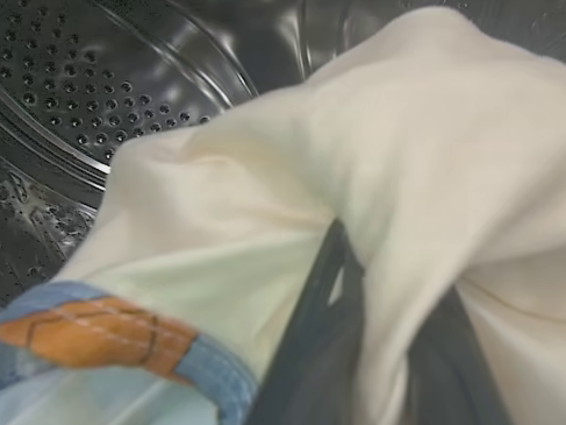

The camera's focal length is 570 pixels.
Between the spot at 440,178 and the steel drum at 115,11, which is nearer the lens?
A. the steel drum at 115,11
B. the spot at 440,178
B.
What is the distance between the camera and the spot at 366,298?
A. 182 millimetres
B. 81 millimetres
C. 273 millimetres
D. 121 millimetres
B.
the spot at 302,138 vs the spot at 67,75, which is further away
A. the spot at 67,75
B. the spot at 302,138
A.
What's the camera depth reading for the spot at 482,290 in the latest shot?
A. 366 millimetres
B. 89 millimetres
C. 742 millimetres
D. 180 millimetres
B.
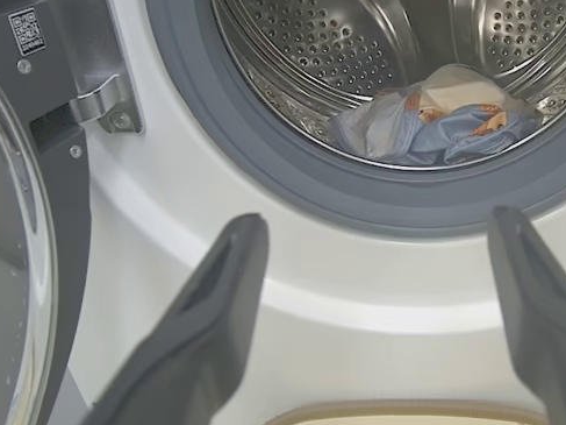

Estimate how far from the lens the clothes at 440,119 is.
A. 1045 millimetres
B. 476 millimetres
B.
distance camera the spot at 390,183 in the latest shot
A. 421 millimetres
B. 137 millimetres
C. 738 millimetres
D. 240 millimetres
A.
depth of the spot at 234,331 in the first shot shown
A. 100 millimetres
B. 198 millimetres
A.
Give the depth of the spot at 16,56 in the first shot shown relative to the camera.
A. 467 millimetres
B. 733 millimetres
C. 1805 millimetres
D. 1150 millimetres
A.
